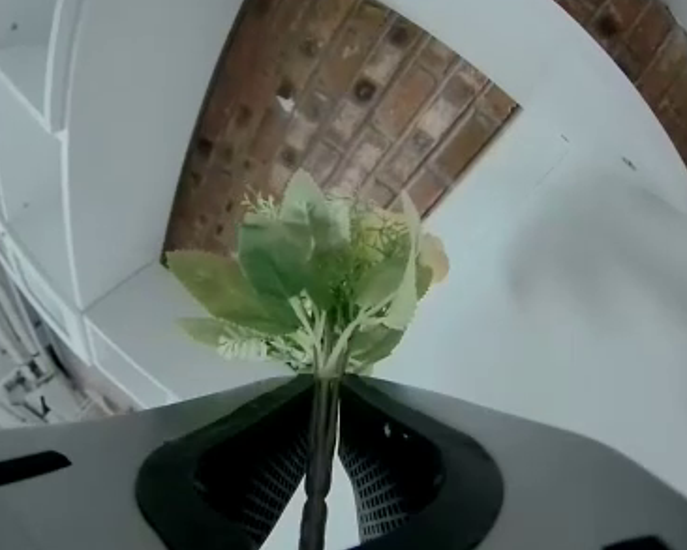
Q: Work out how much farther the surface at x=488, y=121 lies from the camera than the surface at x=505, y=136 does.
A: 2.0 in
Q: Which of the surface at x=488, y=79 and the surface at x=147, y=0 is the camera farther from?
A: the surface at x=488, y=79
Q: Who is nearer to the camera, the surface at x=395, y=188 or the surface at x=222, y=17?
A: the surface at x=222, y=17
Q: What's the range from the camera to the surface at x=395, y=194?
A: 18.8 in
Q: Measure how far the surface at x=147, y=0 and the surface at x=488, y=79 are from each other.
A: 18.0 in
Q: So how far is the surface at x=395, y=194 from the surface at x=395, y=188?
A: 0.4 in
